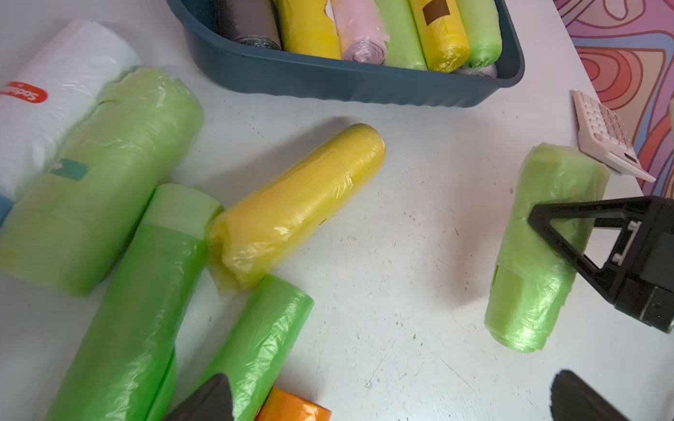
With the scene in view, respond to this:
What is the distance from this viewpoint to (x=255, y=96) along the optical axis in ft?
1.00

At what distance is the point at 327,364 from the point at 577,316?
309 millimetres

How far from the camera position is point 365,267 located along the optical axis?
0.945 ft

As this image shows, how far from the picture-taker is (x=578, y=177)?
0.712 ft

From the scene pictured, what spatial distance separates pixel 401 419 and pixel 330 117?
26.0 centimetres

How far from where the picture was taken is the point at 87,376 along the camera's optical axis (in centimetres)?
18.7

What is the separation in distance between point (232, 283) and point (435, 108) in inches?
11.11

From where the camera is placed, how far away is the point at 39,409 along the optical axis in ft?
0.68

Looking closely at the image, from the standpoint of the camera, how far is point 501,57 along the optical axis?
14.19 inches

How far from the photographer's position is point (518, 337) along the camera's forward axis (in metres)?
0.23

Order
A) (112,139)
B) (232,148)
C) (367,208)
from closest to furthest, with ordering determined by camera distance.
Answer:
(112,139), (232,148), (367,208)

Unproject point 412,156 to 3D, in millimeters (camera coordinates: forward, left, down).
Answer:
(342, -84, -55)

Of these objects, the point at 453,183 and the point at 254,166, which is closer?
the point at 254,166

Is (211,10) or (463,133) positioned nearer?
(211,10)

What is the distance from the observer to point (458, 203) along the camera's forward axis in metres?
0.34

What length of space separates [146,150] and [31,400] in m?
0.14

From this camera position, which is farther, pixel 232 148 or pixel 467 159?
pixel 467 159

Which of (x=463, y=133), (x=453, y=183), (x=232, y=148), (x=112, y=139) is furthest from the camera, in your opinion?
(x=463, y=133)

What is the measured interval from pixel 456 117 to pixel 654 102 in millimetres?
428

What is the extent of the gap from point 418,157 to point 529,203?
0.13 m

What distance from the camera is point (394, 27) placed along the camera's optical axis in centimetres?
32.1

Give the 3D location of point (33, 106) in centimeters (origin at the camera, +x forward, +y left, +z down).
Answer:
(21.5, 16.9, -5.6)

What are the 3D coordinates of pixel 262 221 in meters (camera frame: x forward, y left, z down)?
(0.222, 0.046, 0.006)
